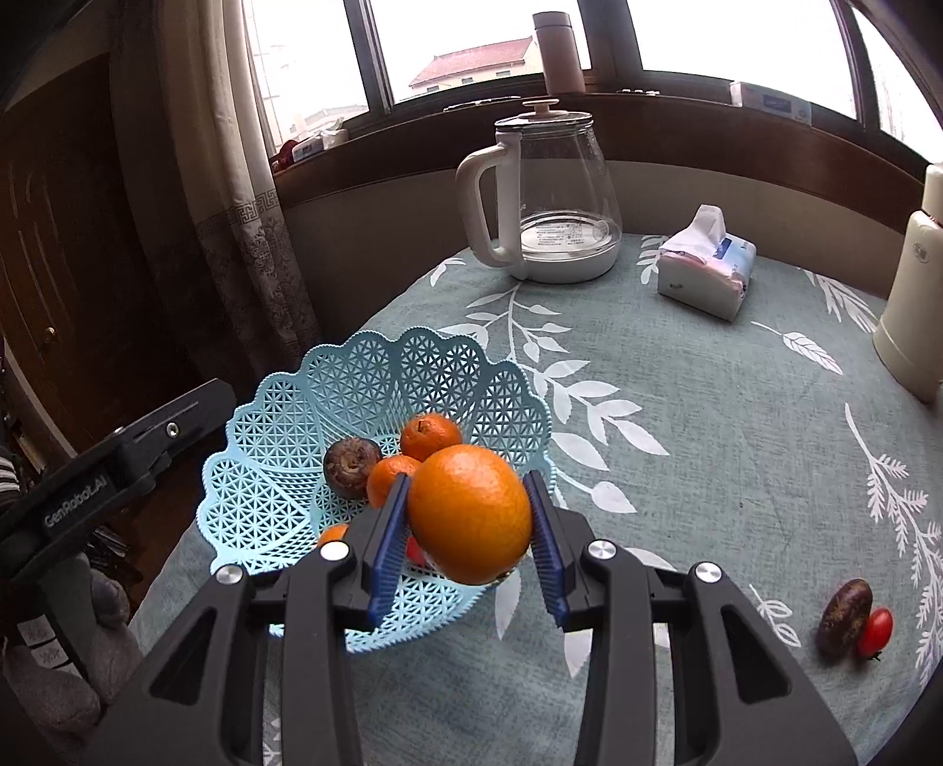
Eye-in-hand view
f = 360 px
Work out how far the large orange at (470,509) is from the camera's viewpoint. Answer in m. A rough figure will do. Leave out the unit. 0.09
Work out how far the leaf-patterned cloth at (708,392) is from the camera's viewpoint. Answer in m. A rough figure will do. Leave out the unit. 0.23
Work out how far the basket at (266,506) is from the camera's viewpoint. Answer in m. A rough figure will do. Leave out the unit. 0.21
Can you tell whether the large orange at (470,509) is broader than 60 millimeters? No.
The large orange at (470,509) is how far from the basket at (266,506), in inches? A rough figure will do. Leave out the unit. 7
